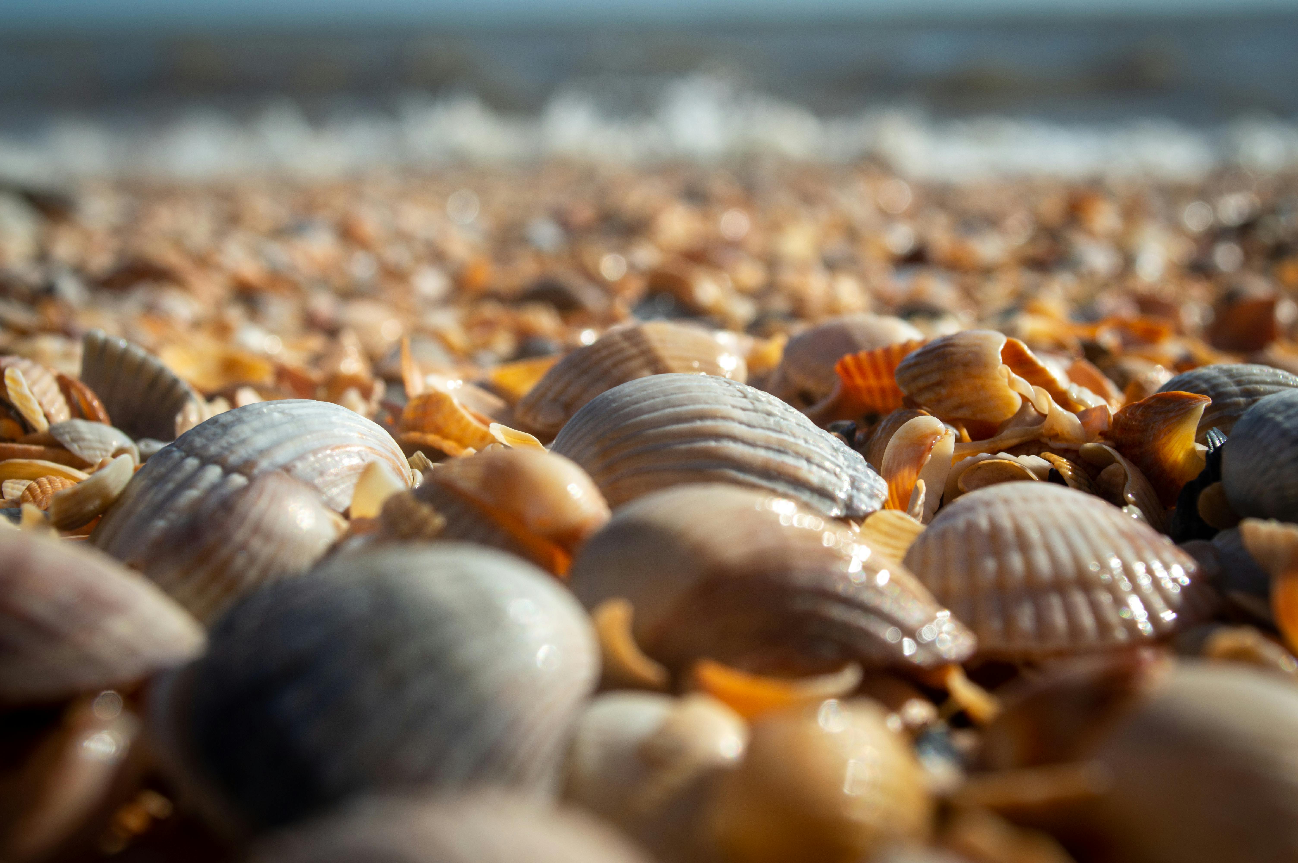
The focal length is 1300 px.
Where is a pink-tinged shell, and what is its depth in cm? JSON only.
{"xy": [1056, 571], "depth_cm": 11.0}
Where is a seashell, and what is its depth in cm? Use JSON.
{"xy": [389, 652], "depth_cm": 8.7}
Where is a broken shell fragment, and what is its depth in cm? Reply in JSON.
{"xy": [713, 445], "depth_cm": 12.1}
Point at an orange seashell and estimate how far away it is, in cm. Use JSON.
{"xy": [1162, 439], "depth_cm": 13.6}
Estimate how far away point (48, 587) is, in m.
0.09
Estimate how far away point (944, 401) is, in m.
0.14
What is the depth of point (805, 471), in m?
0.12
